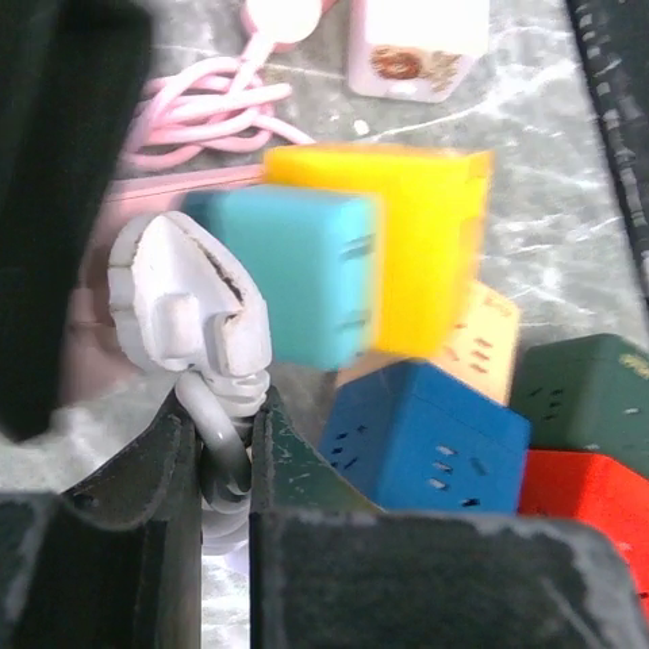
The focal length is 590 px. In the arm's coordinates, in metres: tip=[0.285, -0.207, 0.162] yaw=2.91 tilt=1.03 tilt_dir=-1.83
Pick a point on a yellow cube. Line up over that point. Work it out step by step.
Yellow cube: at (427, 183)
Spot straight below the gripper: (234, 403)
Error right in the picture ≈ 0.050 m
Error up in the picture ≈ 0.057 m
Picture right, in the arm's axes = (cos(yaw), sin(yaw)) = (cos(2.91), sin(2.91)) = (-0.973, 0.230)
Picture up, in the arm's axes = (-sin(yaw), cos(yaw)) = (-0.230, -0.973)
Move = error right × picture right + error up × picture up = 0.050 × (-0.973, 0.230) + 0.057 × (-0.230, -0.973) = (-0.062, -0.044) m
Goal = tip + move = (0.285, -0.207) + (-0.062, -0.044) = (0.223, -0.251) m
Length of the move = √((-0.062)² + (-0.044)²) = 0.076 m
Lined up before the move (within 0.02 m)? 0.076 ≥ 0.02, so no
